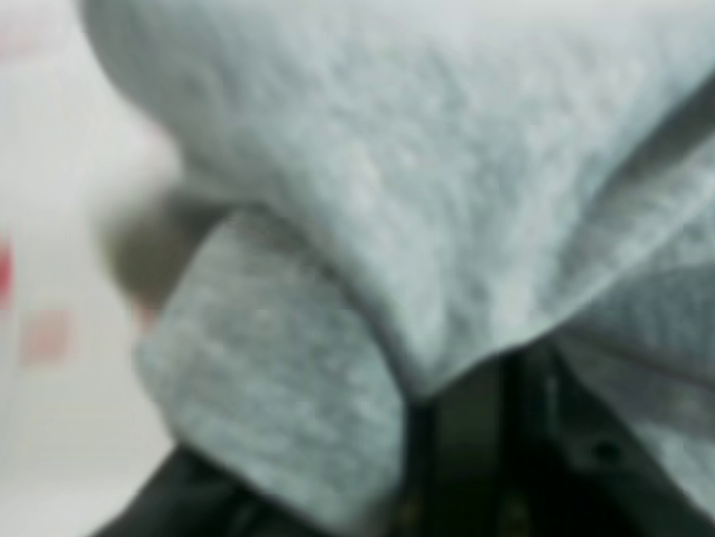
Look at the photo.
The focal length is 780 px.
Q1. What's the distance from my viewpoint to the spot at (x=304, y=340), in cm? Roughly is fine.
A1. Estimated at 9 cm.

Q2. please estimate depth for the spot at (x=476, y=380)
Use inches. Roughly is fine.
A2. It's 4 in away.

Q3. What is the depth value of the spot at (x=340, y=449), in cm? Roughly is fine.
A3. Close to 9 cm.

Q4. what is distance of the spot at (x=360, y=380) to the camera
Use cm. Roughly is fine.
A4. Roughly 9 cm.

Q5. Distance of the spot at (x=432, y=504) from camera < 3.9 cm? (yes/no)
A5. No

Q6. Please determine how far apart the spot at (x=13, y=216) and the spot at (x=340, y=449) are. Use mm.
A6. Straight line: 291 mm.

